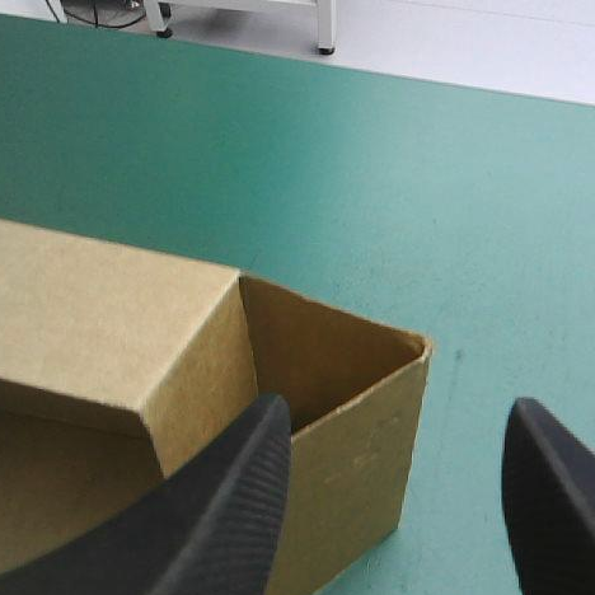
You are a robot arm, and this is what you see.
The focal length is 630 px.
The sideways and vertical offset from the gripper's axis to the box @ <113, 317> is 4.8 inches to the left and 1.6 inches down.
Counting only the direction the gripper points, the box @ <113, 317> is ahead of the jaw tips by 5.8 inches.
